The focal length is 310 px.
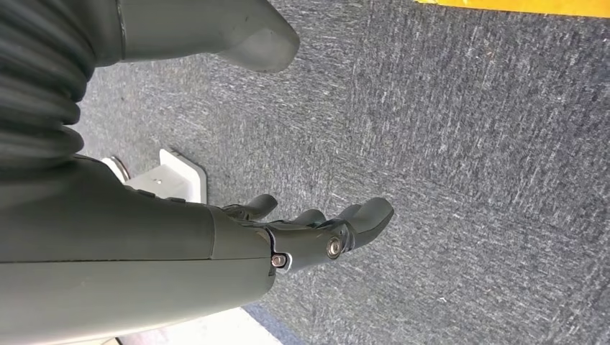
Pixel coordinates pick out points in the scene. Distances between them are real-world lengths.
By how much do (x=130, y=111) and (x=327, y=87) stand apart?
40.86 inches

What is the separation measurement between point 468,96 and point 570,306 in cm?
38.1

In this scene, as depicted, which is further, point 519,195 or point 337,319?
point 337,319

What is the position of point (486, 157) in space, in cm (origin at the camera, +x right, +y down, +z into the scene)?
(30.4, -3.3, 51.2)

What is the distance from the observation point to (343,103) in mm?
653

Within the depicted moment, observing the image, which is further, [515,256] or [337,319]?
[337,319]

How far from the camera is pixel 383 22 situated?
0.55 metres

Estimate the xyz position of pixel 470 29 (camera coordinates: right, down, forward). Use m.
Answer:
(0.256, -0.227, 0.471)

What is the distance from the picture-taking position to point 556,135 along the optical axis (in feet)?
1.46

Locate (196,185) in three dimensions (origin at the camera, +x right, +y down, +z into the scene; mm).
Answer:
(-378, 30, 1085)

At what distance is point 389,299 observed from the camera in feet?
2.40

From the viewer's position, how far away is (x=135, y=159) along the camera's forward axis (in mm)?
1444

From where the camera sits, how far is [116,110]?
4.655ft

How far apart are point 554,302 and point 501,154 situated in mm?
267

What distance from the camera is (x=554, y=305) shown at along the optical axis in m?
0.51

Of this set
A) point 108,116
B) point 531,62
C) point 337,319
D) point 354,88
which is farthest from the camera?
point 108,116

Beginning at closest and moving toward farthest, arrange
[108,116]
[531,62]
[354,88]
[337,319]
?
[531,62] < [354,88] < [337,319] < [108,116]

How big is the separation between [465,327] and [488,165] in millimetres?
349

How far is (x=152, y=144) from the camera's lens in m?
1.28

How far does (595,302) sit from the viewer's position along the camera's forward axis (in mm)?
477

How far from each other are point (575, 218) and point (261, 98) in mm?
675

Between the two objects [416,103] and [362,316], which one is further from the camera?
[362,316]

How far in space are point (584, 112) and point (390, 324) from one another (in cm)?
58.8
